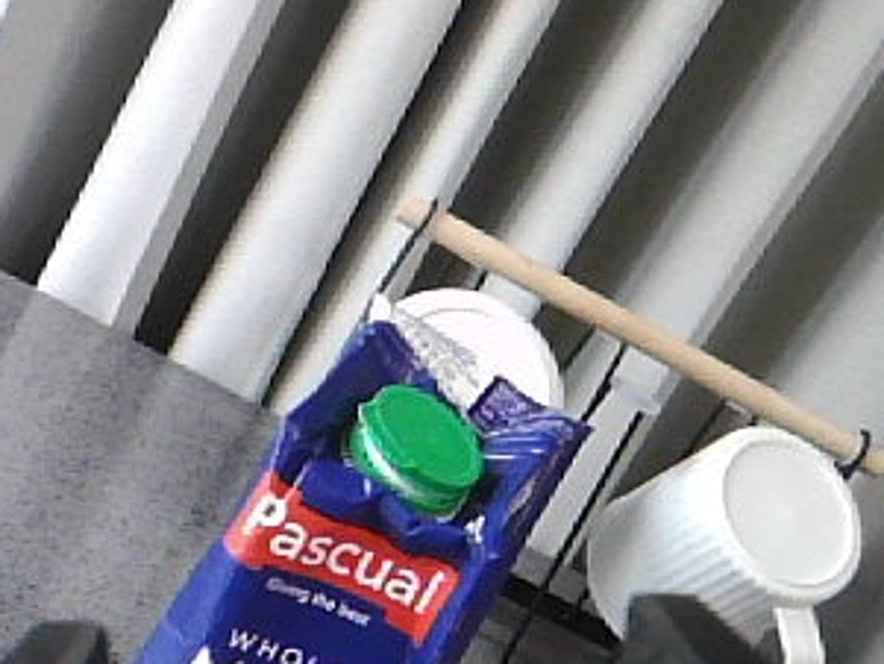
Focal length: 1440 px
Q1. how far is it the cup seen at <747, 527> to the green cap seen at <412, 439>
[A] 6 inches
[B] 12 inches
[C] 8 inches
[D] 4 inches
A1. B

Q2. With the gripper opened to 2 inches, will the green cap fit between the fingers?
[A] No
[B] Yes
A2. B

